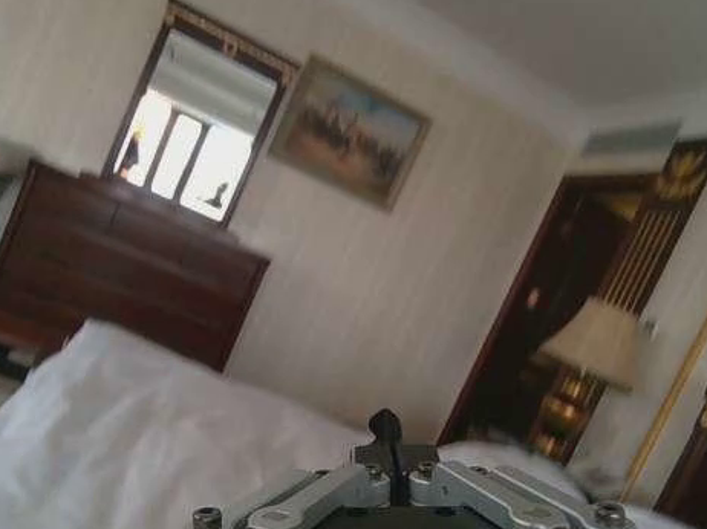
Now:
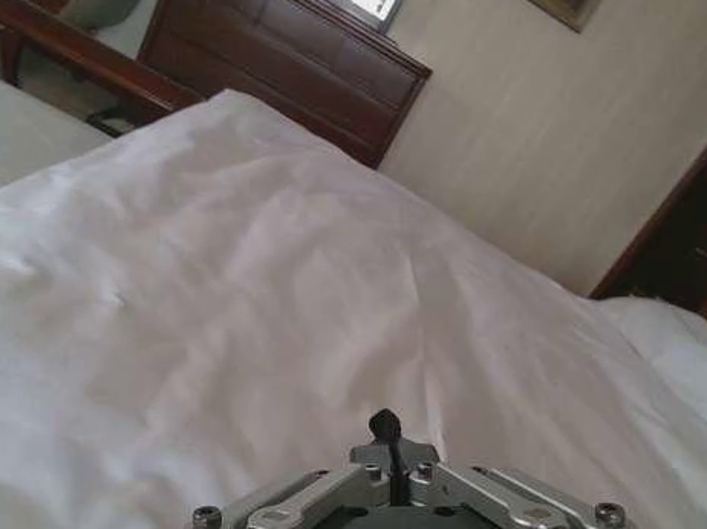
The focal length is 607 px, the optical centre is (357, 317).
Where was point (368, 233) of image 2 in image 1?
[224, 453]
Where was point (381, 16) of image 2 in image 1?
[218, 217]
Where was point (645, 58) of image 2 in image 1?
[445, 228]
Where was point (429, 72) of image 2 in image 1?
[268, 260]
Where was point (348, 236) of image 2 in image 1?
[207, 462]
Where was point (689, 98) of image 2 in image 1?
[487, 254]
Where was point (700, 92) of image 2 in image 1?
[494, 249]
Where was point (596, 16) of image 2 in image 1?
[401, 198]
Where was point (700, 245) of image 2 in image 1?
[522, 372]
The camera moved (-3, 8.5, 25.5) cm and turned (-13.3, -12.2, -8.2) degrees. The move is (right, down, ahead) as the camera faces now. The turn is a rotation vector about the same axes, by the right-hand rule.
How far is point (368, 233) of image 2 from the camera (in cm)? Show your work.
Match in image 1: (224, 453)
Lens distortion: small
Without the rotation = (224, 453) rotated by (13.3, 12.2, 8.2) degrees = (350, 298)
Disparity in y = 298 − 233 = 65 px
Pixels from centre = 298 − 317 = -19 px
Depth = (focal length × move down − pixels from centre × move ahead) ÷ disparity = (607 × 8.5 − (-19) × 25.5) ÷ 65 = (5159.5 − (-484.5)) ÷ 65 = 5644 ÷ 65 = 86.8 cm
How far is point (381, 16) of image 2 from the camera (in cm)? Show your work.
Match in image 1: (218, 217)
Lens distortion: small
Without the rotation = (218, 217) rotated by (13.3, 12.2, 8.2) degrees = (371, 57)
Disparity in y = 57 − 16 = 41 px
Pixels from centre = 57 − 317 = -260 px
Depth = (focal length × move down − pixels from centre × move ahead) ÷ disparity = (607 × 8.5 − (-260) × 25.5) ÷ 41 = (5159.5 − (-6630)) ÷ 41 = 11789.5 ÷ 41 = 287.5 cm
